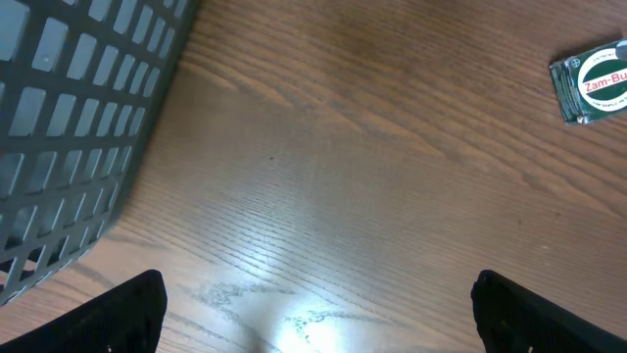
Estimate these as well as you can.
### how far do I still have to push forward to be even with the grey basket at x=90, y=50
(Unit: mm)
124 millimetres.

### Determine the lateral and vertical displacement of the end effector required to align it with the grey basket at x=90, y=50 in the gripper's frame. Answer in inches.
Left by 5.1 inches, up by 2.3 inches.

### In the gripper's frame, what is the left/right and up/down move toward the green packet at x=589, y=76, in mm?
Right by 247 millimetres, up by 28 millimetres.

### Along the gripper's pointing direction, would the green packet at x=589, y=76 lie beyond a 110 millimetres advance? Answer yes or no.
Yes.

